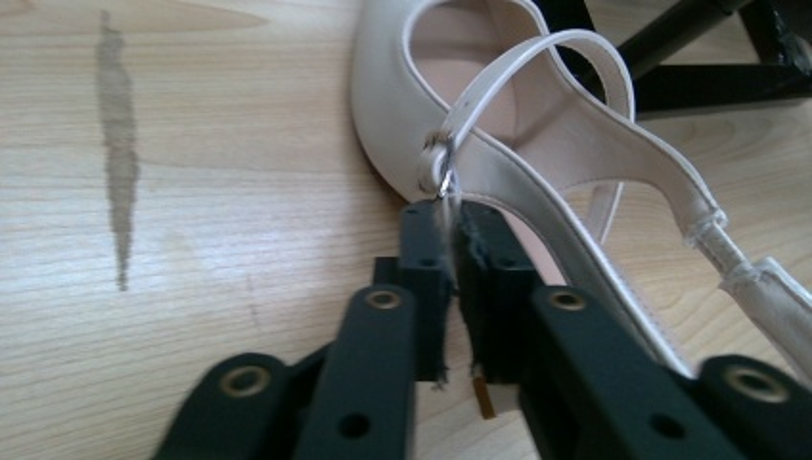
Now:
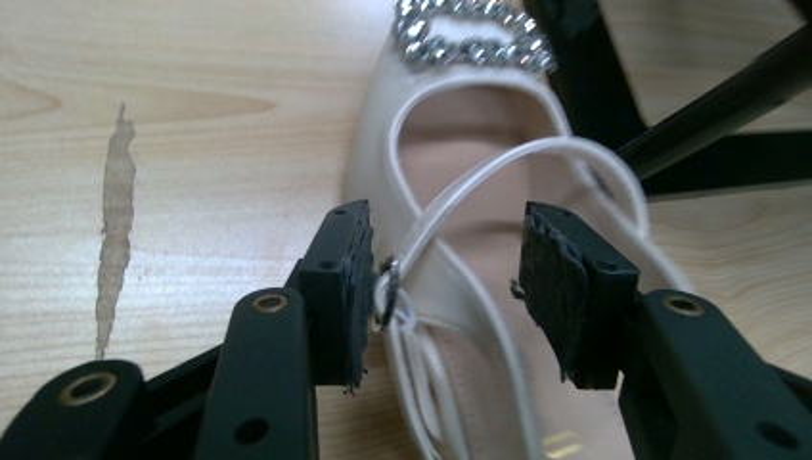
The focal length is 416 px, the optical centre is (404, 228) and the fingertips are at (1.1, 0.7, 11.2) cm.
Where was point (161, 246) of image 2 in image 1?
[170, 158]
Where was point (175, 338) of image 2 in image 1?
[196, 247]
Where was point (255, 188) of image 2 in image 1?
[258, 103]
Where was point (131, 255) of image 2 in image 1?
[140, 168]
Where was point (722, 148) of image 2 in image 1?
[656, 76]
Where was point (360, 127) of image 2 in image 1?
[362, 41]
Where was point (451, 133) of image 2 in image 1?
[445, 48]
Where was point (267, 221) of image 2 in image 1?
[273, 134]
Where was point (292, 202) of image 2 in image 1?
[296, 116]
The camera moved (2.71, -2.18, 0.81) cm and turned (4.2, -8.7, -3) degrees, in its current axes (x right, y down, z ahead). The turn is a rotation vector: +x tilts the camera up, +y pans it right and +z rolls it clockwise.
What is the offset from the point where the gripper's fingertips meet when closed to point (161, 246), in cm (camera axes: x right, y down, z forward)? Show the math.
Same point in image 1: (170, 158)
Lens distortion: small
With the camera's turn undone = (170, 158) rotated by (-4.2, 8.7, 3) degrees = (252, 183)
Disparity in x = 252 - 161 = 91 px
Pixels from centre = 252 - 404 = -152 px
Depth = (focal length × move right - pixels from centre × move ahead) / disparity = (416 × 2.71 - (-152) × 0.81) / 91 = (1127.36 - (-123.12)) / 91 = 1250.48 / 91 = 13.7 cm
Right of the camera = (x - centre x) × depth / focal length = (161 - 404) × 13.7 / 416 = -8.0 cm
Down from the camera = (y - centre y) × depth / focal length = (246 - 228) × 13.7 / 416 = 0.6 cm
Offset = (right, down, depth) - fingertips = (-8.0, 0.6, 13.7) - (1.1, 0.7, 11.2) = (-9.1, -0.1, 2.5) cm
Between the fingers? no
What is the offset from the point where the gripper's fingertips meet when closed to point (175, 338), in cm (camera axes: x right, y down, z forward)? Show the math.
Same point in image 1: (196, 247)
Lens distortion: small
With the camera's turn undone = (196, 247) rotated by (-4.2, 8.7, 3) degrees = (268, 267)
Disparity in x = 268 - 175 = 93 px
Pixels from centre = 268 - 404 = -136 px
Depth = (focal length × move right - pixels from centre × move ahead) / disparity = (416 × 2.71 - (-136) × 0.81) / 93 = (1127.36 - (-110.16)) / 93 = 1237.52 / 93 = 13.3 cm
Right of the camera = (x - centre x) × depth / focal length = (175 - 404) × 13.3 / 416 = -7.3 cm
Down from the camera = (y - centre y) × depth / focal length = (338 - 228) × 13.3 / 416 = 3.5 cm
Offset = (right, down, depth) - fingertips = (-7.3, 3.5, 13.3) - (1.1, 0.7, 11.2) = (-8.4, 2.8, 2.1) cm
Between the fingers? no
